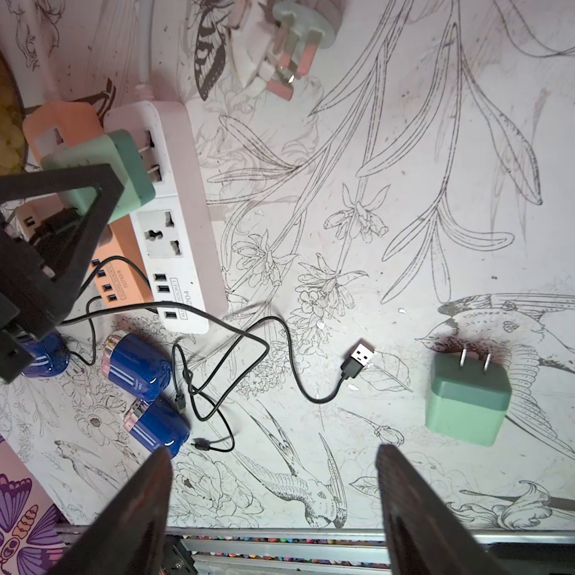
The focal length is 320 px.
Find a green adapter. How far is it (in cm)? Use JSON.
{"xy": [471, 388], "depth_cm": 19.3}
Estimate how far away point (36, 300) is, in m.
0.139
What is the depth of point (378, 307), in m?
0.226
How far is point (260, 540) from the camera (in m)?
0.400
